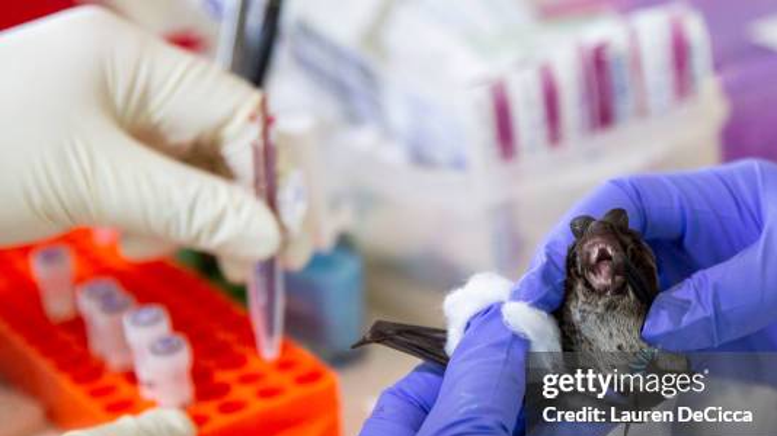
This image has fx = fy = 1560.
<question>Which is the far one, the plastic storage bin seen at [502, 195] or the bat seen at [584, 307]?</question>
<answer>the plastic storage bin</answer>
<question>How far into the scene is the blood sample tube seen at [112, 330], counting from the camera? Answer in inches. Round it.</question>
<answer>22 inches</answer>
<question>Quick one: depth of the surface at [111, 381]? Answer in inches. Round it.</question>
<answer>22 inches</answer>
